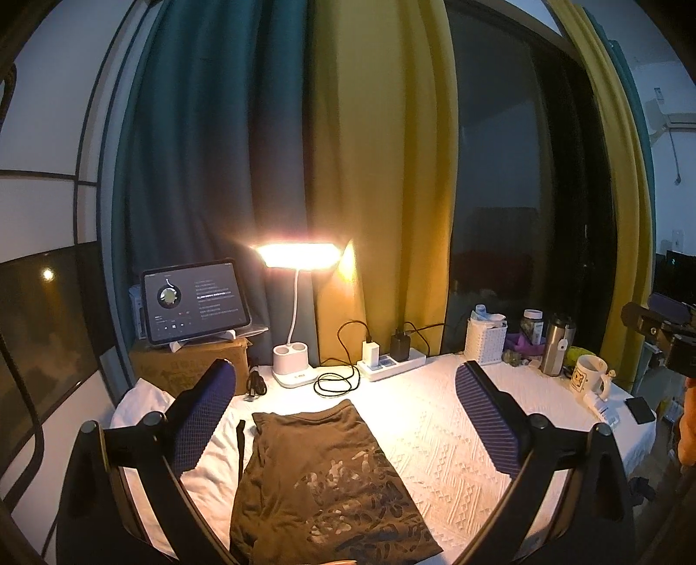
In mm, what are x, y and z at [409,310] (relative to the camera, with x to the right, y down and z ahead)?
(174, 60, 717)

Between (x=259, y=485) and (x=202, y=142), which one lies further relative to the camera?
(x=202, y=142)

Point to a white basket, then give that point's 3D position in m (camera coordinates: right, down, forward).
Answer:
[484, 341], at (0.379, 0.143, 0.654)

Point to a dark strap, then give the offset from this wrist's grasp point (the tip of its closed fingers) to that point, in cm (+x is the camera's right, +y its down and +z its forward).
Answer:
(240, 448), offset (-18.7, 24.8, 25.8)

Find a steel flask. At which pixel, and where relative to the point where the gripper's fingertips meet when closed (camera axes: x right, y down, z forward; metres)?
(557,346), offset (0.543, 0.112, 0.388)

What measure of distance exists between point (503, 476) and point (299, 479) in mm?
336

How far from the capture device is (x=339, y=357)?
2.360ft

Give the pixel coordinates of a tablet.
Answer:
(193, 300)

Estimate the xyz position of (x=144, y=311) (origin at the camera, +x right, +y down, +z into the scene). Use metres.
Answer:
(-0.437, 0.049, 0.459)

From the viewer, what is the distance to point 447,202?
56.6cm

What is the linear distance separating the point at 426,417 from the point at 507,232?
70.5 centimetres

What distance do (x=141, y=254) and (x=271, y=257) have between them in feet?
1.190

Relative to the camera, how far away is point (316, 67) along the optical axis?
0.462 meters

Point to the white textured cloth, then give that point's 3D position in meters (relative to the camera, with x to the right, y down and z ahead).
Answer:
[443,439], at (0.185, 0.285, 0.426)

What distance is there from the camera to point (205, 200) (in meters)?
0.538

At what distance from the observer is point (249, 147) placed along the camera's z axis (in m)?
0.492

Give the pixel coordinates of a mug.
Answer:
(587, 374)

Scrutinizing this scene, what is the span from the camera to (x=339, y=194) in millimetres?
538

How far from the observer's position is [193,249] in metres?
0.578

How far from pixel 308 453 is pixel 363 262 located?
424 mm

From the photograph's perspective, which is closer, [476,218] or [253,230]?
[253,230]

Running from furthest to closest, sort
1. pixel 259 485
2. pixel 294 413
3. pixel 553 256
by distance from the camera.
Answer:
pixel 553 256 → pixel 294 413 → pixel 259 485

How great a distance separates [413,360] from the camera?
693 mm
